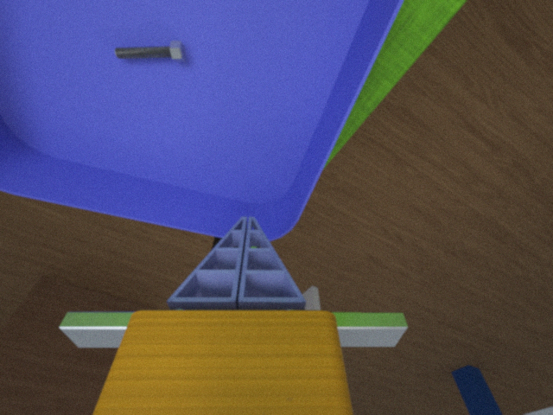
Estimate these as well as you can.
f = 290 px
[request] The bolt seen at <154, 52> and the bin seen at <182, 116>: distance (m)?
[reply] 0.055 metres.
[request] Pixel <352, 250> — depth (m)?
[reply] 1.517 metres.
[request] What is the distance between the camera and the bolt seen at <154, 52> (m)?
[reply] 0.217 metres.
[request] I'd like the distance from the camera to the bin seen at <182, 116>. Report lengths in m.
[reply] 0.258 metres.
